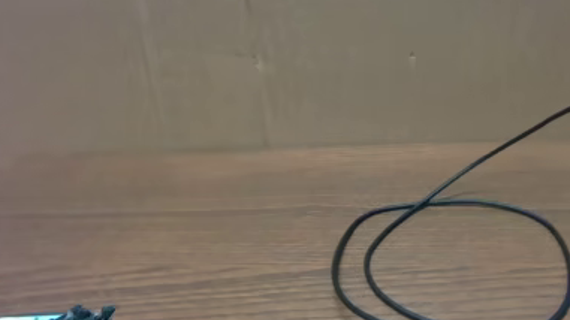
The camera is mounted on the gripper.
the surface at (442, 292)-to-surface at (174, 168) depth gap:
28.7 centimeters
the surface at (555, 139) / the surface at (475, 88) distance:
12.5 centimeters
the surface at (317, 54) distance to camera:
60.5 centimeters
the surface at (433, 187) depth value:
51.2 centimeters
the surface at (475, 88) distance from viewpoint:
57.6 centimeters
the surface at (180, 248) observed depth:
47.7 centimeters
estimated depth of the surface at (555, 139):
57.7 centimeters
